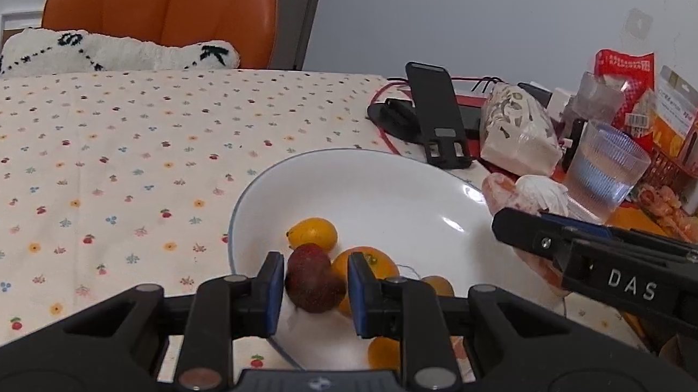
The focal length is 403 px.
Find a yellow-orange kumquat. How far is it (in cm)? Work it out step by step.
Pixel: (312, 233)
Edge pixels: (286, 230), (336, 236)
Apparent span = √((336 − 286)² + (236 − 230)²) = 50 px
True span ≈ 3.0 cm
Distance from the camera = focal length × true span ÷ apparent span = 403 × 3.0 ÷ 50 = 24.2 cm
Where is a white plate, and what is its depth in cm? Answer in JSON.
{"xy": [376, 189], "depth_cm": 29.1}
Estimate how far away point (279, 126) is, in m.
0.379
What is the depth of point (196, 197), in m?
0.273
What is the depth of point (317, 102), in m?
0.441
